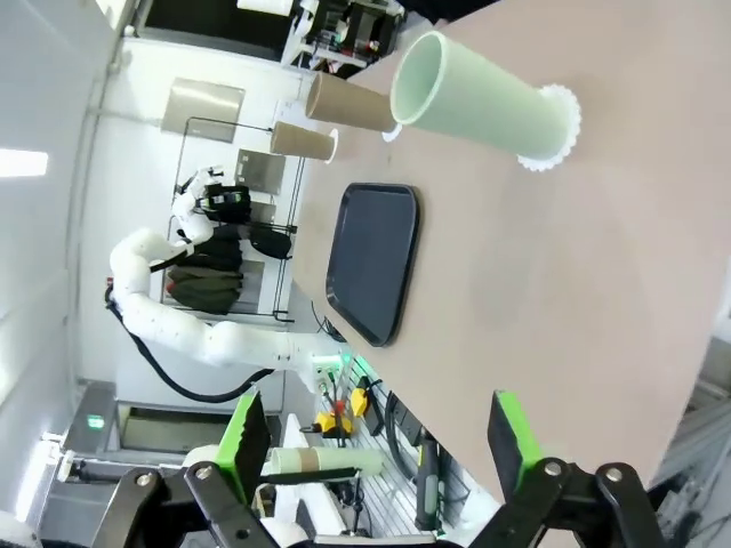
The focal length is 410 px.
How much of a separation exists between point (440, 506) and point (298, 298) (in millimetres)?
3819

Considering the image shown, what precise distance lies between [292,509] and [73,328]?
4355mm

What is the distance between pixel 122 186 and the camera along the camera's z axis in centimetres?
405.2

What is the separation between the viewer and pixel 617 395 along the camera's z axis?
0.935ft

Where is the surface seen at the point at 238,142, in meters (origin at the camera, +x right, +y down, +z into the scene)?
(-1.436, -1.573, 4.249)

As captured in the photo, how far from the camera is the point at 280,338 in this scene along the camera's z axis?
112.4cm

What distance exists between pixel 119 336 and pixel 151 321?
3.800 metres

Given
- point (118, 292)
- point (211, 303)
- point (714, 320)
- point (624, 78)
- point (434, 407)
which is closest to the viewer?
point (714, 320)

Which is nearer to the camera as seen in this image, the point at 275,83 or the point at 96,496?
the point at 96,496

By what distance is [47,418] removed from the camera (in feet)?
10.790

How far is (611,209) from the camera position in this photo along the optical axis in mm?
308

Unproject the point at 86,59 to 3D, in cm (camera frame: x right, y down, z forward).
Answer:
(-290.1, -231.2, 310.1)

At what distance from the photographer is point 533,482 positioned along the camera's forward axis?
8.5cm

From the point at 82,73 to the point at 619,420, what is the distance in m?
4.806

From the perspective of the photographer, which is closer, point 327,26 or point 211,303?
point 327,26

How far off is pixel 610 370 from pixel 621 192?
14.9 centimetres

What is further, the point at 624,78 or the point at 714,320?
the point at 624,78

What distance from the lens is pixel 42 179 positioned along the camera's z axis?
2.862m

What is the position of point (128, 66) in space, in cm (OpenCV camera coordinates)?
(-278.2, -252.9, 377.5)

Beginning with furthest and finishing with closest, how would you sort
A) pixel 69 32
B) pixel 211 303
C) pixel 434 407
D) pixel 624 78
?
pixel 211 303 > pixel 69 32 > pixel 434 407 > pixel 624 78

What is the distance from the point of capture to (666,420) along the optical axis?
24.0cm

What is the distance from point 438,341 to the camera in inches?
20.85

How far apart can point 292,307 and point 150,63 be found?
10.975 feet
